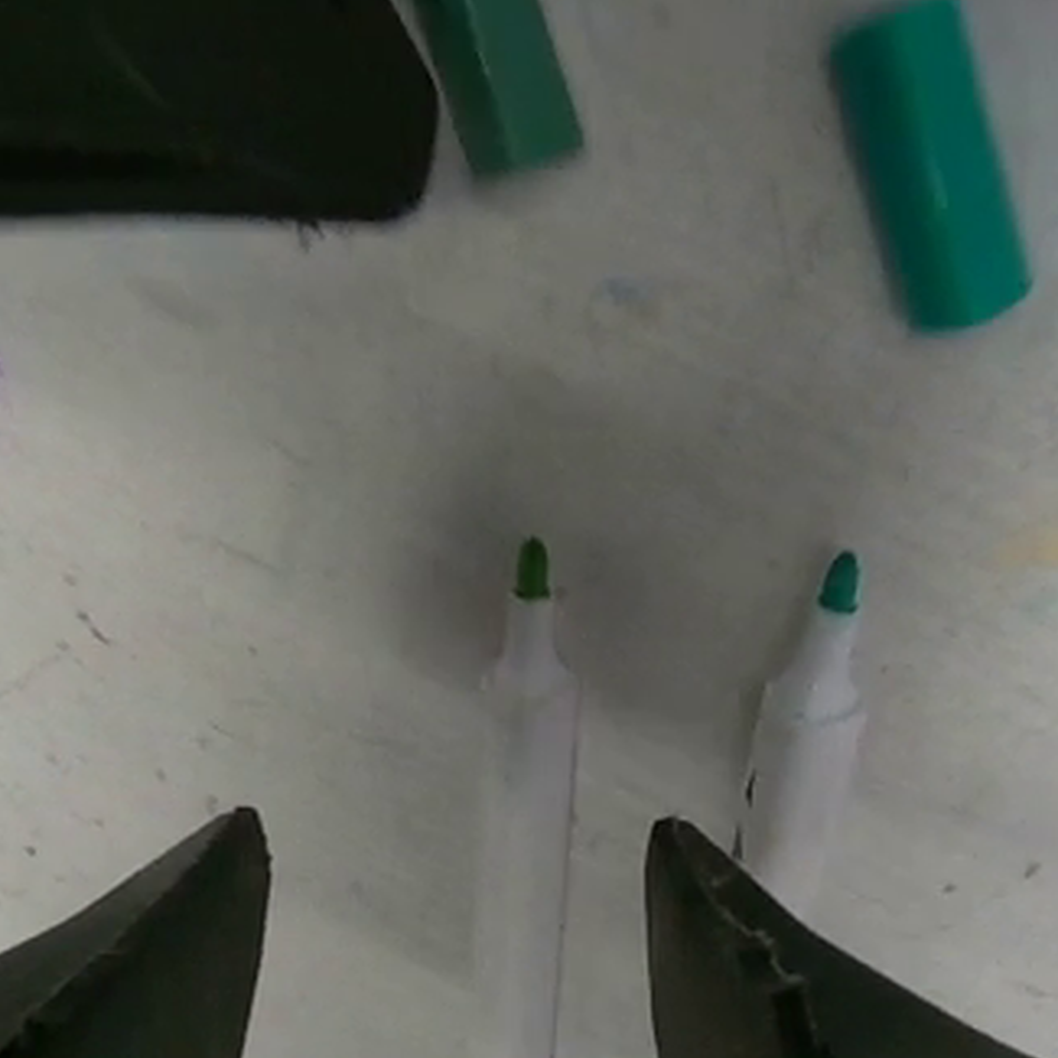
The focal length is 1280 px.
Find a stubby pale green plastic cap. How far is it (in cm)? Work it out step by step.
Position in the image: (906, 79)
Endpoints: (888, 12), (971, 324)
Size in pixels = sqrt((971 - 888)^2 + (324 - 12)^2) = 323 px
Real size ≈ 3.0 cm
Distance from the camera = focal length * real size / size in pixels = 1280 * 3.0 / 323 = 11.9 cm
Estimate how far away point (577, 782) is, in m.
0.18
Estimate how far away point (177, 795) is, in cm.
20.5
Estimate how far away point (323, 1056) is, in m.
0.23
